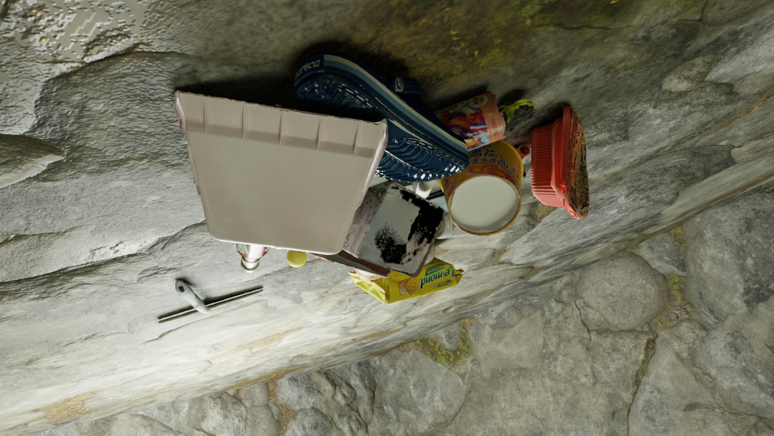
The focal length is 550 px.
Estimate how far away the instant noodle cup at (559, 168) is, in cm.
94.3
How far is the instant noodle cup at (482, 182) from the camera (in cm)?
86.4
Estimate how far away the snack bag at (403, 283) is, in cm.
135.9
